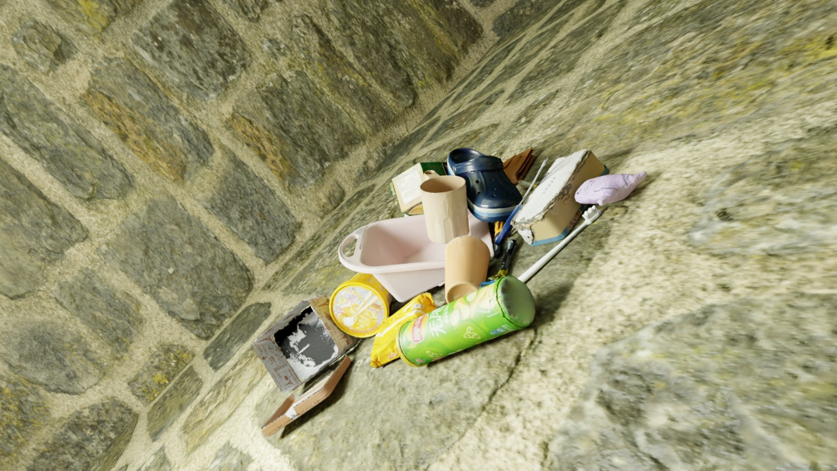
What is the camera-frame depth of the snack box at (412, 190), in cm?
124.7
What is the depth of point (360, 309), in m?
1.156
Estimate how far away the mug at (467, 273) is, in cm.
97.2
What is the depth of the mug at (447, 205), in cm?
112.1
